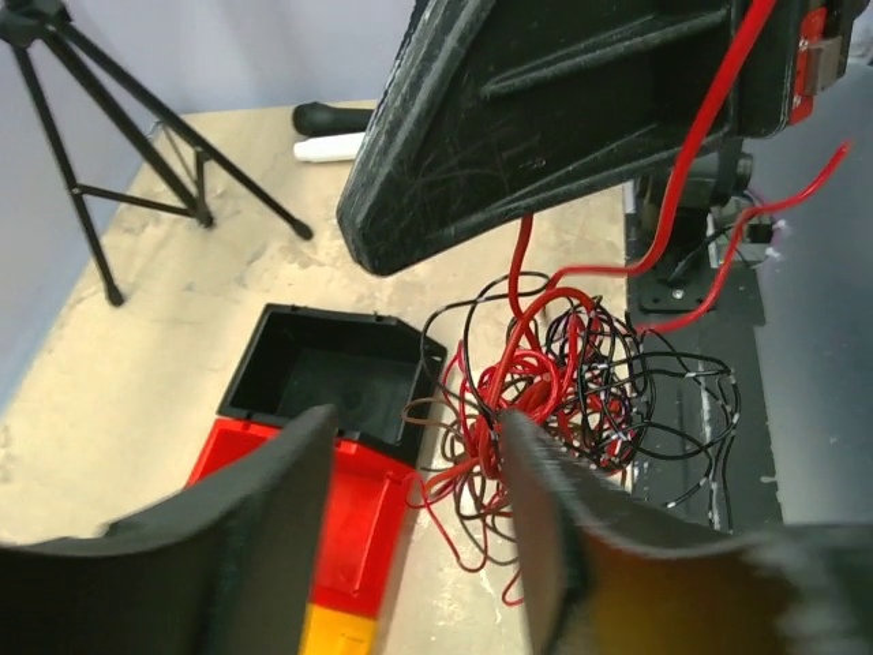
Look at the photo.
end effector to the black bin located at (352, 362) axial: 272 millimetres.
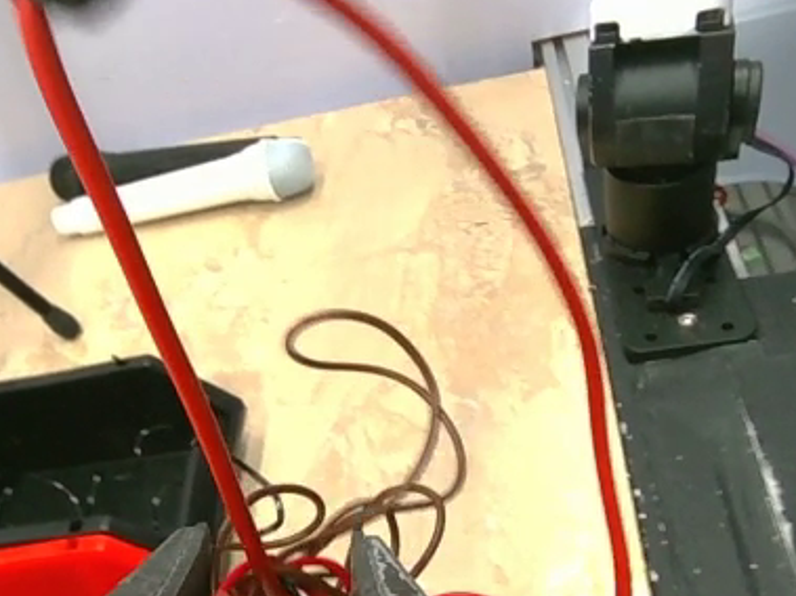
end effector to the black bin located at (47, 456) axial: 247 millimetres.
